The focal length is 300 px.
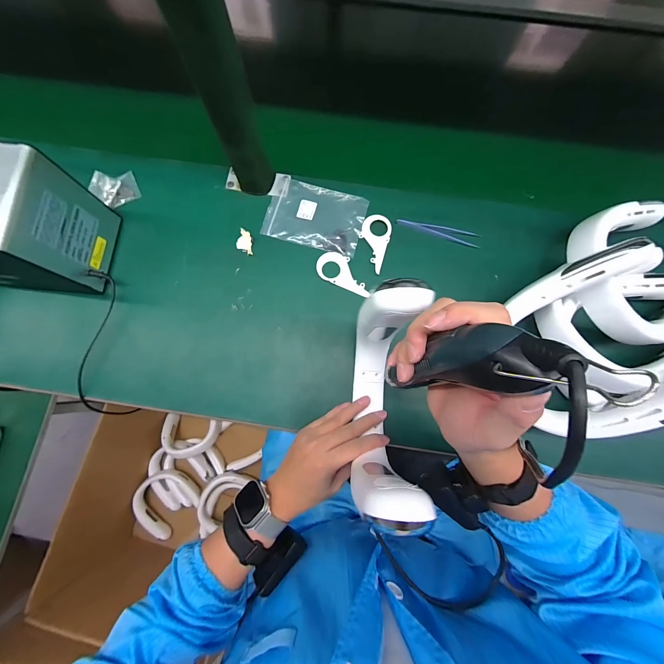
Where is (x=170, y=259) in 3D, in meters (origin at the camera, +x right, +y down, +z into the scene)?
(-0.250, -0.112, 0.458)

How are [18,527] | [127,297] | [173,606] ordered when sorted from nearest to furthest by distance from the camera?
[173,606] → [127,297] → [18,527]

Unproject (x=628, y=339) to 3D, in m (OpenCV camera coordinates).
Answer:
(0.370, 0.009, 0.370)

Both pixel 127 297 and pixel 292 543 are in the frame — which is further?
pixel 127 297

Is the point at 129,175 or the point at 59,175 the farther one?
the point at 129,175

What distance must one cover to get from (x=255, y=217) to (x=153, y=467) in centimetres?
103.9

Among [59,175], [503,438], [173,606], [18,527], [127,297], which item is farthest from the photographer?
[18,527]

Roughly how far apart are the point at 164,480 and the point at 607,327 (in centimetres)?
128.0

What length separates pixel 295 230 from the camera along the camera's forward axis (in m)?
0.46

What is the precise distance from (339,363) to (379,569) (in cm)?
24.4

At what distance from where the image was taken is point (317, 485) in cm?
33.4

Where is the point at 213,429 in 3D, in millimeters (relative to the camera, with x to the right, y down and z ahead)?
(-412, 341, 1034)

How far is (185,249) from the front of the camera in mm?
462

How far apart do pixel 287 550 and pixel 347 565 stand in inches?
3.11

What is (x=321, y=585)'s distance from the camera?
0.32 metres

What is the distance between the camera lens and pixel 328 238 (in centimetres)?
45.3

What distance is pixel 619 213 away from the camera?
386 millimetres

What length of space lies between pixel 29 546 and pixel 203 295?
1112mm

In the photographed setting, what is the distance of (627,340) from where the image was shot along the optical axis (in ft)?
1.22

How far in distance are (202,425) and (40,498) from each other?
0.49 m

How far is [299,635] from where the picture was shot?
0.26 metres

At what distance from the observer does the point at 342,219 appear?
18.03 inches
